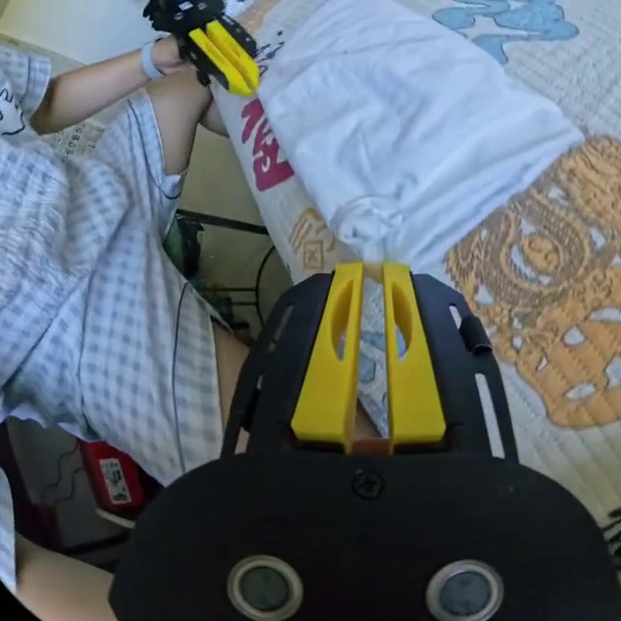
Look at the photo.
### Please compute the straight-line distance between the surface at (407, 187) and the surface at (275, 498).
16.9 centimetres

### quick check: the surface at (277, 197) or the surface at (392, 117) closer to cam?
The surface at (392, 117)

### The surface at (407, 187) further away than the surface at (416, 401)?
Yes

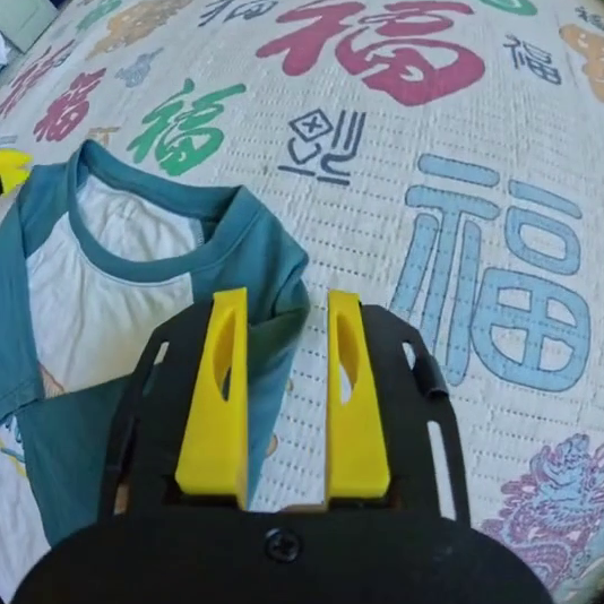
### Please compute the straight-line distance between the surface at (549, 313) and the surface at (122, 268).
27.4 centimetres

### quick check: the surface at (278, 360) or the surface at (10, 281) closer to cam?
The surface at (278, 360)

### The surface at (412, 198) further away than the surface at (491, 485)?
Yes

